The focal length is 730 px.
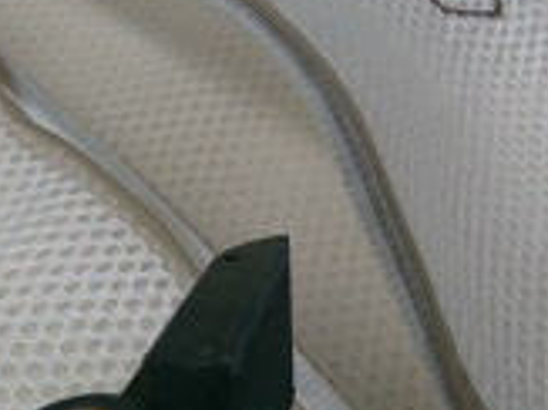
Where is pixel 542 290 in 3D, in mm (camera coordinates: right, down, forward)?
(59, 19, 154)

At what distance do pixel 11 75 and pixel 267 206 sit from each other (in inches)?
2.89

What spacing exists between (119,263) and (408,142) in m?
0.071

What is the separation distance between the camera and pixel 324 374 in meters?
0.149

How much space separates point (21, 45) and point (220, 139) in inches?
2.37

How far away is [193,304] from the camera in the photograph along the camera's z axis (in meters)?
0.086

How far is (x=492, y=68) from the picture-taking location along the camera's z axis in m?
0.184

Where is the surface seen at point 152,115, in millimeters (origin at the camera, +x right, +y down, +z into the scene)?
(-28, -22, 188)

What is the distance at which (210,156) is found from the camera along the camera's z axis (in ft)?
0.593

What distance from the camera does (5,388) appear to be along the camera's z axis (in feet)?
0.487

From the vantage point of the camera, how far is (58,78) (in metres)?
0.196

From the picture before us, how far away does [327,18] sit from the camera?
0.185 meters

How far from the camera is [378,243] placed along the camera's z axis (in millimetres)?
153

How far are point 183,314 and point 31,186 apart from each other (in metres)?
0.100

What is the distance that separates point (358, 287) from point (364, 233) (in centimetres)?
1.2

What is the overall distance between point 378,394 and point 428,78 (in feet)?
0.266

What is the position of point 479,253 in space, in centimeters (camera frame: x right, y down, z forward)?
(4.6, 1.1, 15.9)

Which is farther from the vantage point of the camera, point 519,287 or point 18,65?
point 18,65

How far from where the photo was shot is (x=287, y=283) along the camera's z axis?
9.8 centimetres

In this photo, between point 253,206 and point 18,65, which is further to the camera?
point 18,65
